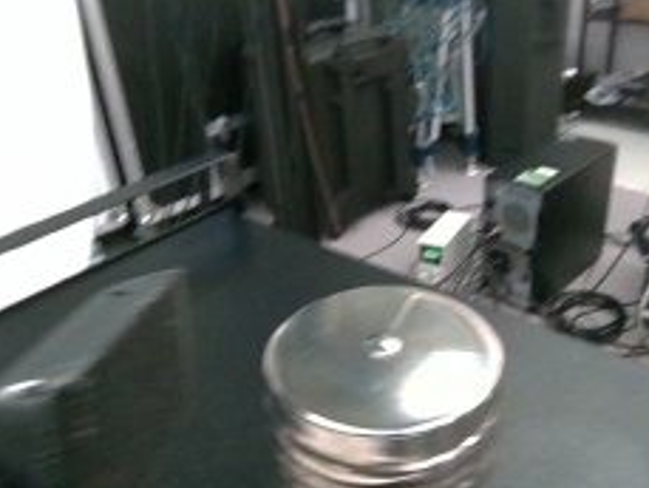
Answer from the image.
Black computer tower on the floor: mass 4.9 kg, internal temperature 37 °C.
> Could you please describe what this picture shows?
A slightly blurry view shows a shiny round metal object and a dark box-like object on a dark table, with a black computer tower, cables and other equipment on the floor behind.
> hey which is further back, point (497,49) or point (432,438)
point (497,49)
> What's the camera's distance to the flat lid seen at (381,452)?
around 0.09 m
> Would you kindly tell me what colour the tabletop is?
The tabletop is a dark grey, almost black.
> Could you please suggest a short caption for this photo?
Cluttered workspace with tabletop and cables
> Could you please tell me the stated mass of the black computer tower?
The stated mass of the black computer tower is 4.9 kg.
